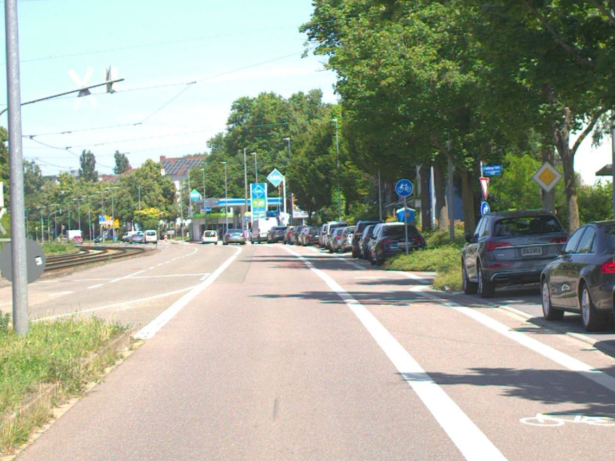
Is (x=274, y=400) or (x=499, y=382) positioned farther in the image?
(x=499, y=382)

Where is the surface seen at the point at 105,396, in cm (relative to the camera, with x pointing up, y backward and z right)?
(-140, -1581, -172)

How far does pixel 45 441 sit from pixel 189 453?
129cm

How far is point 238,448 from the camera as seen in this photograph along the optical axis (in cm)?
1217

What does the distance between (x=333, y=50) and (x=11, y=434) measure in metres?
62.1

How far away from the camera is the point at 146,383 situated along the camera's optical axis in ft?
56.4

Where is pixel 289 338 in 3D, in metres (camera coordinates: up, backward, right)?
(-1.36, -23.69, -0.22)

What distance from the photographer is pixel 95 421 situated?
14.0m

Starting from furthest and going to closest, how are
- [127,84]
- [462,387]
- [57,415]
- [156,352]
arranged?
[127,84]
[156,352]
[462,387]
[57,415]

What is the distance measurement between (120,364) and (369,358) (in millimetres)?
2859

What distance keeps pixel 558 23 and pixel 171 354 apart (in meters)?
17.0

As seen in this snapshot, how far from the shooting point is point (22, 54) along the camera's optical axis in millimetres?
20373

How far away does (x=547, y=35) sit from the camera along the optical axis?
118ft

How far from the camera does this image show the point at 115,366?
61.3ft

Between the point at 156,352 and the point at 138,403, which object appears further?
the point at 156,352

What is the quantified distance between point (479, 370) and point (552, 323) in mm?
8262

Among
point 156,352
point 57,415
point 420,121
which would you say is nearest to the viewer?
point 57,415

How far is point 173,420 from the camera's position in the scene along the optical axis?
14.0 meters

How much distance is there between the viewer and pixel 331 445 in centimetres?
1242

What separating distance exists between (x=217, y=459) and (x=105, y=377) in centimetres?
487

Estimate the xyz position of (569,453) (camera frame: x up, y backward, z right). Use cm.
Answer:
(-143, -1199, 169)

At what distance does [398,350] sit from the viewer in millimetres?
21401

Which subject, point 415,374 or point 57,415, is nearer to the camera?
point 57,415
